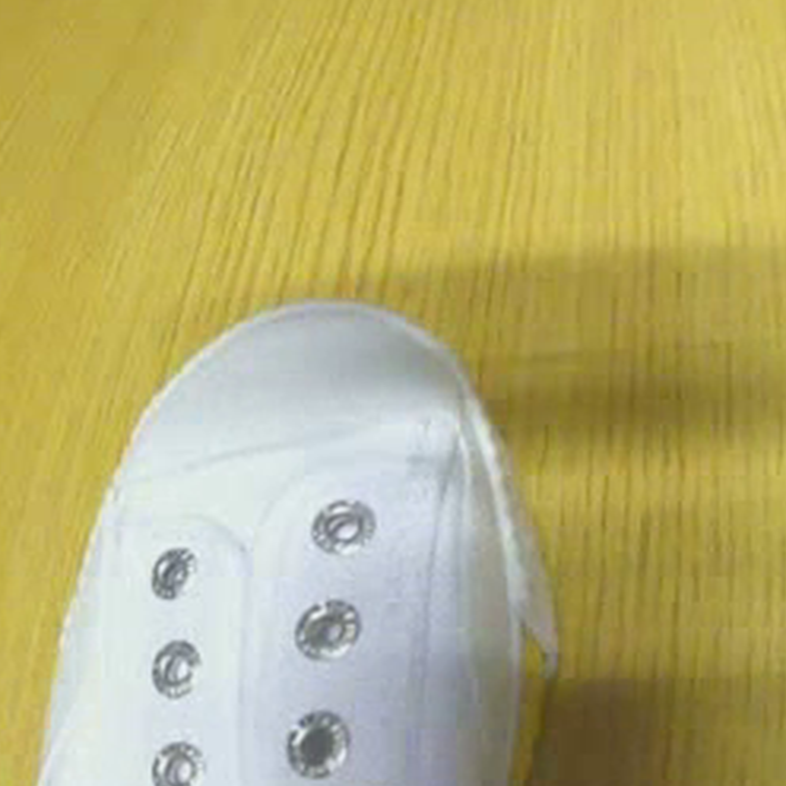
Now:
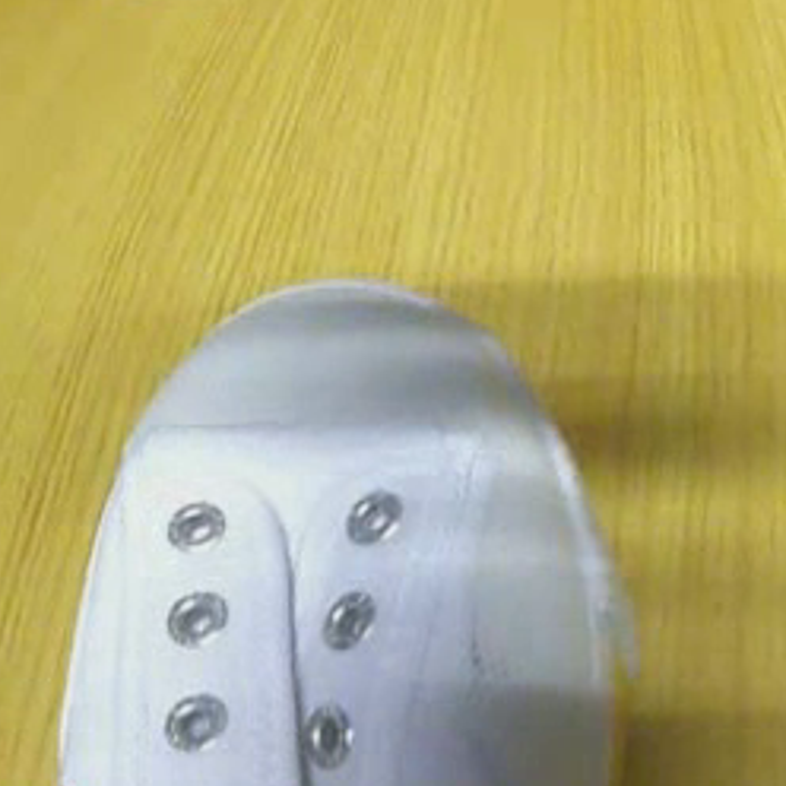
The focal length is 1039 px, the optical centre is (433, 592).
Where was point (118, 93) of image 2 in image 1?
[697, 32]
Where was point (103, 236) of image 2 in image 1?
out of view
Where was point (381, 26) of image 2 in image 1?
out of view
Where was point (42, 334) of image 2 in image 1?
out of view
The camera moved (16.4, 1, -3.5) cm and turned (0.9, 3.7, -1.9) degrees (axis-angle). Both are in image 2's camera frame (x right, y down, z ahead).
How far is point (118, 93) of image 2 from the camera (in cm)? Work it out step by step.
Match in image 1: (697, 32)
Lens distortion: too large to triangulate
Estimated depth ≈ 28.7 cm
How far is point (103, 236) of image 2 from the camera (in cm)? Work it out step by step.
Match in image 1: out of view, so can't triangulate
Estimated depth ≈ 25.7 cm
